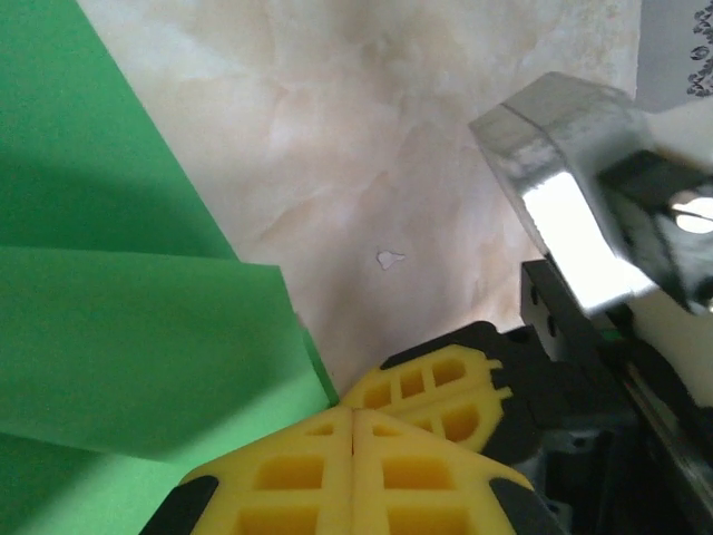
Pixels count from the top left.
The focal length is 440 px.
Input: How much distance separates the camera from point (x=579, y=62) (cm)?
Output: The distance from the camera to point (x=579, y=62) is 29.7 cm.
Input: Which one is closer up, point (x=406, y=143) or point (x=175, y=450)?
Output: Between point (x=406, y=143) and point (x=175, y=450), the lens is nearest to point (x=175, y=450).
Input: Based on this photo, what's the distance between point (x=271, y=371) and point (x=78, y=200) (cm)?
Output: Point (x=271, y=371) and point (x=78, y=200) are 6.2 cm apart.
